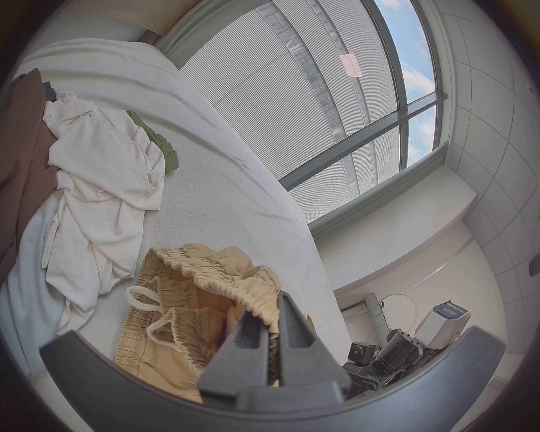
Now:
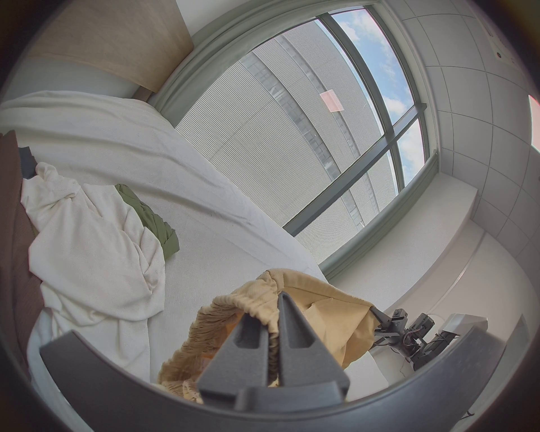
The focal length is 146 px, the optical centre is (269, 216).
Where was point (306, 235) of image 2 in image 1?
[300, 192]
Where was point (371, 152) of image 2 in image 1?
[380, 122]
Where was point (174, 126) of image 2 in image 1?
[178, 68]
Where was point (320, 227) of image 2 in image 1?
[315, 187]
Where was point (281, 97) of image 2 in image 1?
[298, 51]
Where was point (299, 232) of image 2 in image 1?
[293, 187]
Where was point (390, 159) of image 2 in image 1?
[398, 135]
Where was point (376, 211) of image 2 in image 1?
[374, 184]
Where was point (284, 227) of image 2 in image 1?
[280, 180]
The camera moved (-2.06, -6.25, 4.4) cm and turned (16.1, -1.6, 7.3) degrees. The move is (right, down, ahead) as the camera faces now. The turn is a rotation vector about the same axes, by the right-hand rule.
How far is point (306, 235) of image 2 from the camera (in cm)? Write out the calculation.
Match in image 1: (300, 192)
Lens distortion: small
Corrected for the turn = (300, 192) rotated by (-16.1, 1.6, -7.3) degrees = (303, 229)
Disparity in y = 229 - 235 = -6 px, too small to triangulate
Depth by eye: about 153.7 cm
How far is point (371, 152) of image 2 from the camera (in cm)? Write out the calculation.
Match in image 1: (380, 122)
Lens distortion: too large to triangulate
Depth by eye: about 126.5 cm
